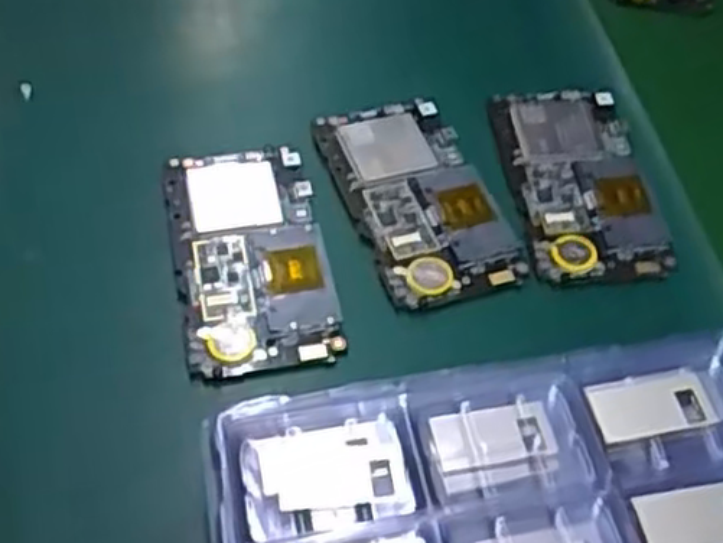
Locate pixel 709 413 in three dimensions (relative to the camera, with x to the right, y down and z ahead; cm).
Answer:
(12.8, 5.2, 36.4)

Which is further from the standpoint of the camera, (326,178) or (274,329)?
(326,178)

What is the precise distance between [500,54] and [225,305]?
8.91 inches

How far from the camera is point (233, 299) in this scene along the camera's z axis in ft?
1.415

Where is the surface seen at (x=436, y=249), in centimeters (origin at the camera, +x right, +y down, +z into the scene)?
(3.4, -1.0, 45.6)

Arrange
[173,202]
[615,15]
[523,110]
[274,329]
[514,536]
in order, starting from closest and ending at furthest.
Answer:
1. [514,536]
2. [274,329]
3. [173,202]
4. [523,110]
5. [615,15]

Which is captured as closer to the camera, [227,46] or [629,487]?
[629,487]

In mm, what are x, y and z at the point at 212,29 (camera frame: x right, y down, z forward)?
(-84, -137, 564)

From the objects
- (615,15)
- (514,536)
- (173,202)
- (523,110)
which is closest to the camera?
(514,536)

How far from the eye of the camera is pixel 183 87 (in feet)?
1.726

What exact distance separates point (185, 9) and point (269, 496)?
12.93 inches

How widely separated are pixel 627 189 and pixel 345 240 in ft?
0.463

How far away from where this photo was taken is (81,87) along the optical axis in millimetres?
526

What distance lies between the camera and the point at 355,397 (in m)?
0.357

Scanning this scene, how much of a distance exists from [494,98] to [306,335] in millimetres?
184

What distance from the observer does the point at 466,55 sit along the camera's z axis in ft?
1.824

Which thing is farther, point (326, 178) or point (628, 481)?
point (326, 178)

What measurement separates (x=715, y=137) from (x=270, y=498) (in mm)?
417

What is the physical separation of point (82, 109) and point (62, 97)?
0.051 ft

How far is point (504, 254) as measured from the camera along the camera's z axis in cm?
45.5

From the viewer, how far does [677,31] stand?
609mm

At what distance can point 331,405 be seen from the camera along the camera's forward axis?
355 millimetres

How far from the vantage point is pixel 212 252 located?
0.447m
